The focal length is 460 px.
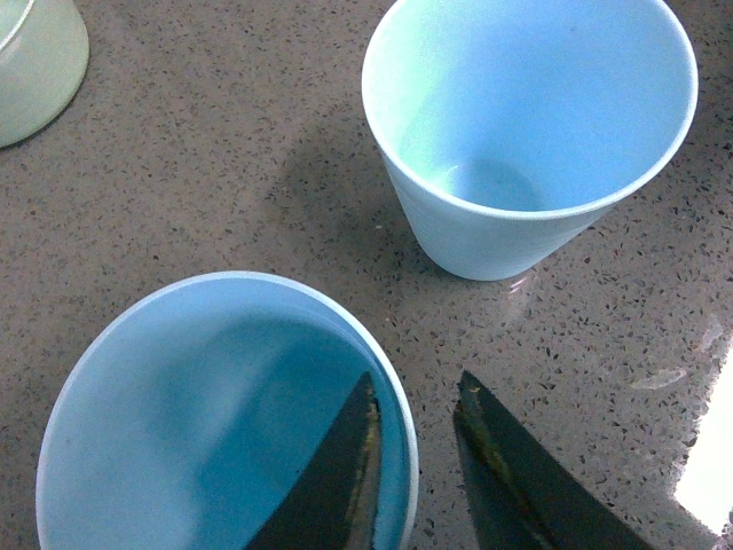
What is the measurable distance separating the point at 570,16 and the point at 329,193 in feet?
0.356

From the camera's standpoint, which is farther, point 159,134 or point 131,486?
point 159,134

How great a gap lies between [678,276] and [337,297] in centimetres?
13.0

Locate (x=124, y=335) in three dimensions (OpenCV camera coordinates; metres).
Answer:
(-0.053, 0.012, 0.099)

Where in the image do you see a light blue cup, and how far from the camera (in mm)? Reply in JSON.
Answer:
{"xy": [207, 423], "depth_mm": 142}

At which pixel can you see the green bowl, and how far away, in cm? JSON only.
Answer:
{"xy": [29, 63], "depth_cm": 19.4}

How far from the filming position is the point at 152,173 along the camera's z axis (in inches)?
8.29

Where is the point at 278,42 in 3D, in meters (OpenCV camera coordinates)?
(-0.043, -0.117, 0.223)

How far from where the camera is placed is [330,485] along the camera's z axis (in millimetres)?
67

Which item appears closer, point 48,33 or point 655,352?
point 655,352

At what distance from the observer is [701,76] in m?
0.193

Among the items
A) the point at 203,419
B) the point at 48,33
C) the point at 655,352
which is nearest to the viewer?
the point at 203,419

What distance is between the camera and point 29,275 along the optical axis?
0.204 m

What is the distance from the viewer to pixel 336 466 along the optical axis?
0.231ft

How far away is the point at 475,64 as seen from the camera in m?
0.142

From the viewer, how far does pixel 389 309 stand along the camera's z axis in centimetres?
17.9

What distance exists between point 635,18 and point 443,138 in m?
0.073

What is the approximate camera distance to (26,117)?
21.1 centimetres

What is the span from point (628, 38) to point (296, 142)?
134mm
